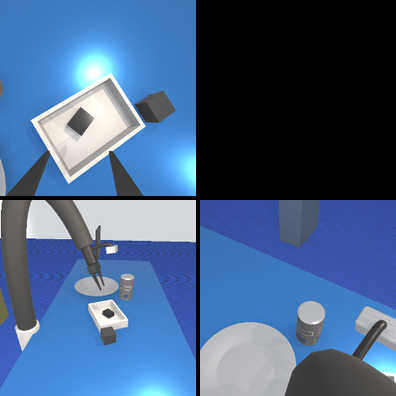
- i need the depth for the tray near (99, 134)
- 27.1 cm
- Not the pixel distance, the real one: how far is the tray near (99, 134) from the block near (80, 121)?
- 5.1 cm
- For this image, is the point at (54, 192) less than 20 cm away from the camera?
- no
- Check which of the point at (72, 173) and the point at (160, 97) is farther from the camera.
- the point at (160, 97)
